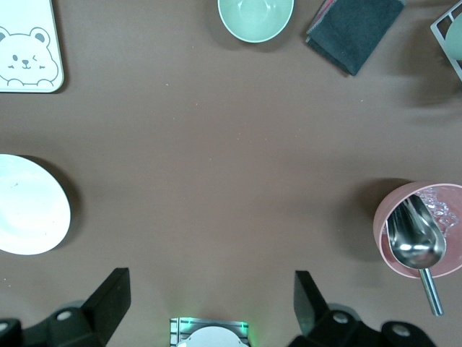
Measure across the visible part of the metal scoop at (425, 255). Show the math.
Physical size ≈ 8.1 cm
Edge pixels: (408, 267), (445, 243)
Size in the image = √((445 − 408)² + (267 − 243)²) = 44 px
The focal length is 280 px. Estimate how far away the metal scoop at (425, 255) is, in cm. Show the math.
Distance from the camera = focal length × physical size ÷ size in the image = 280 × 8.1 ÷ 44 = 51.5 cm
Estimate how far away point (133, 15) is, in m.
0.50
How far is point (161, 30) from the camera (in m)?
0.50
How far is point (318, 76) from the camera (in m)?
0.53
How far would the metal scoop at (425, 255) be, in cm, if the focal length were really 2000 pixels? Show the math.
Distance from the camera = focal length × physical size ÷ size in the image = 2000 × 8.1 ÷ 44 = 368.2 cm
